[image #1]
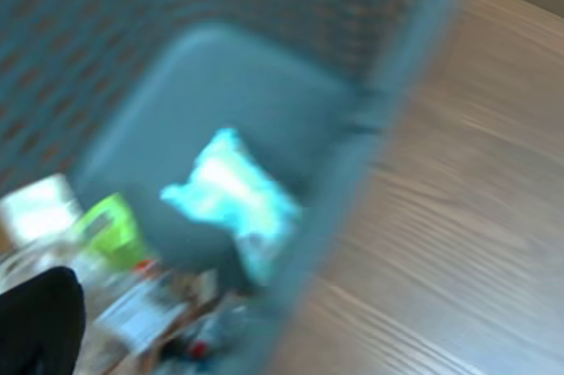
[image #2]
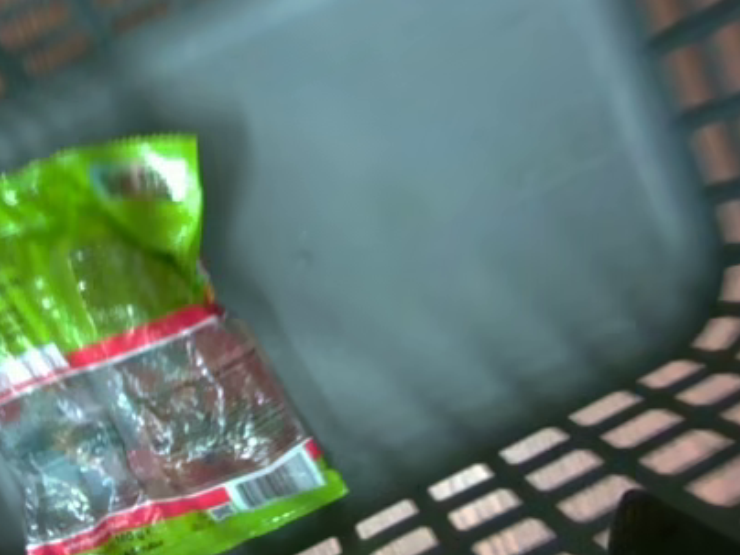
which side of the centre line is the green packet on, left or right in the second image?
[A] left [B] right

A

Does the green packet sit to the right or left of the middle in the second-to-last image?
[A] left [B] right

A

